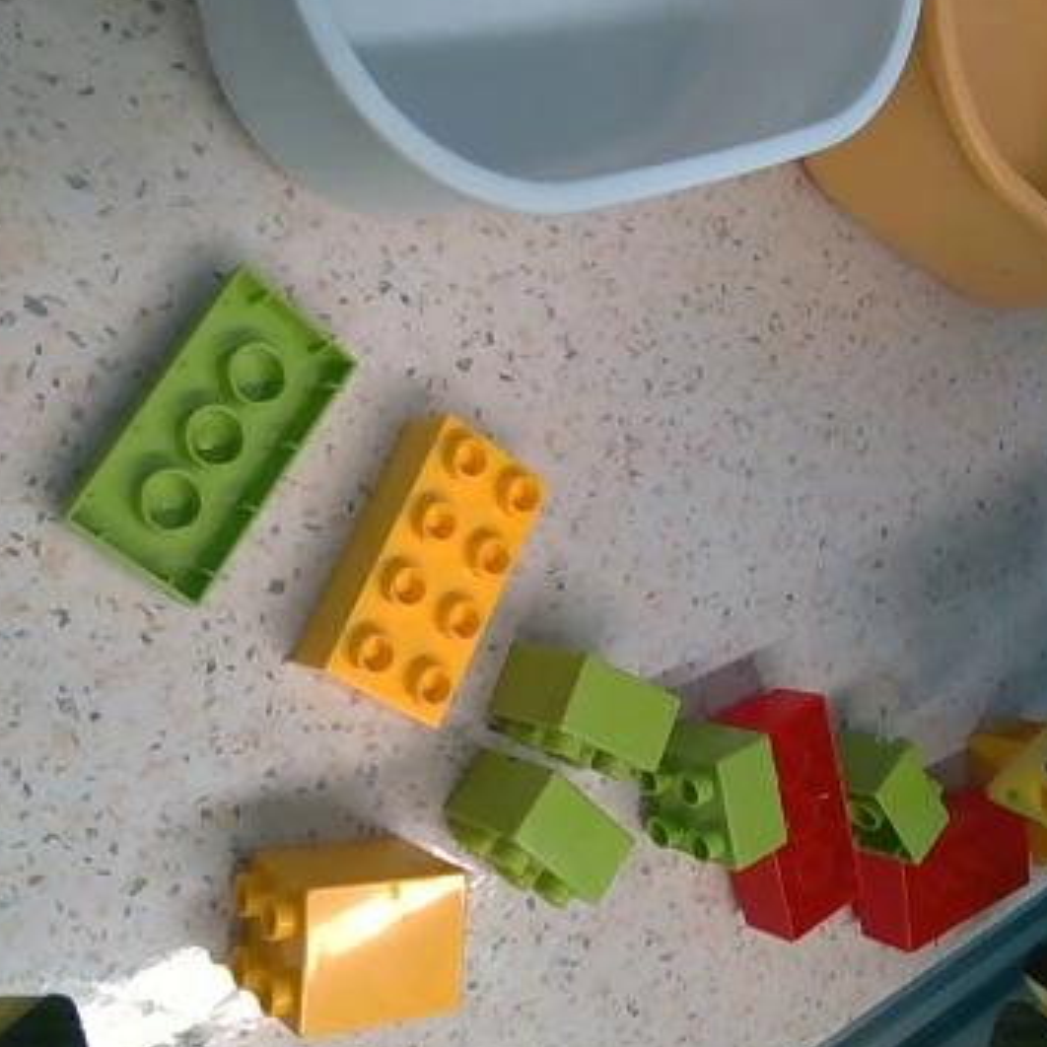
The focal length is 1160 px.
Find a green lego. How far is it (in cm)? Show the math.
Pixel: (229, 415)
Opposite edges: (129, 562), (300, 317)
Span in pixels = sqrt((300 - 129)**2 + (562 - 317)**2) = 299 px
Physical span ~ 6.3 cm
Distance from the camera = focal length * physical span / span in pixels = 1160 * 6.3 / 299 = 24.4 cm
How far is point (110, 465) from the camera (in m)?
0.220
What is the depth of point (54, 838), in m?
0.233
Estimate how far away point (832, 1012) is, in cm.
37.0
